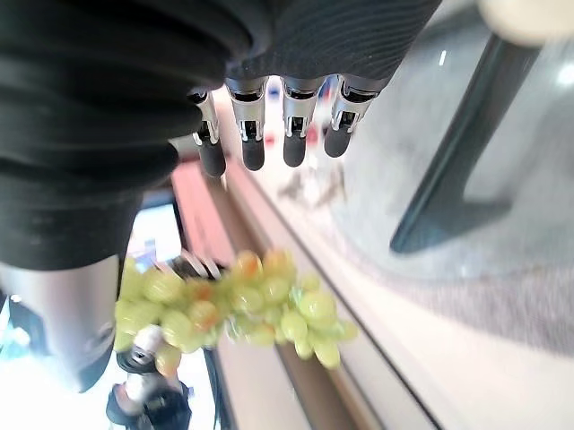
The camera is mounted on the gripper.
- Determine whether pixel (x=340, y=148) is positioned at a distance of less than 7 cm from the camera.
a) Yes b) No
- b) No
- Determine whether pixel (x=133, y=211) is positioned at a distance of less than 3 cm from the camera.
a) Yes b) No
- b) No
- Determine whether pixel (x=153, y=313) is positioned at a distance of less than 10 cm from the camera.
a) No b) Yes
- a) No
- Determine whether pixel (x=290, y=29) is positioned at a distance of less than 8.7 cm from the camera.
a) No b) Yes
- b) Yes
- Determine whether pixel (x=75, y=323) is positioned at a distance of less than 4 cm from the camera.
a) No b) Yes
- a) No
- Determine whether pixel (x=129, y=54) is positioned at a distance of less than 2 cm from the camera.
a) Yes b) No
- b) No
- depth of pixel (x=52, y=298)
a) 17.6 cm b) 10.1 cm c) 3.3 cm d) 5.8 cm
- d) 5.8 cm
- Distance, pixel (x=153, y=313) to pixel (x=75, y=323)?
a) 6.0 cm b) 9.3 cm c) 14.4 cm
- c) 14.4 cm
